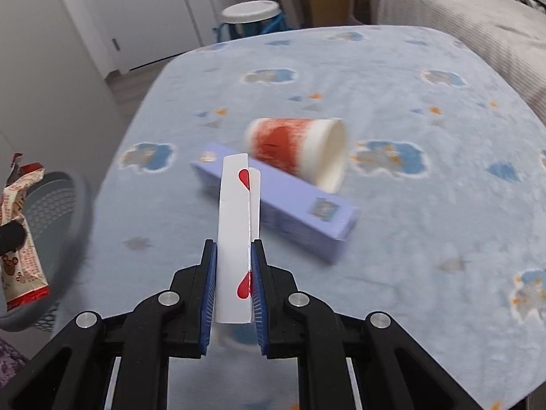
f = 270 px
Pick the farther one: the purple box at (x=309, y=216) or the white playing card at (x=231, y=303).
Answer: The purple box.
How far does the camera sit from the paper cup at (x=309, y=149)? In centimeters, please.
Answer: Approximately 19.7cm.
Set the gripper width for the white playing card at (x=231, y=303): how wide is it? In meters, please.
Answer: Approximately 0.015m.
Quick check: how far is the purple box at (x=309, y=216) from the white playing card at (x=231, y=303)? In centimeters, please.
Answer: Approximately 9.4cm.
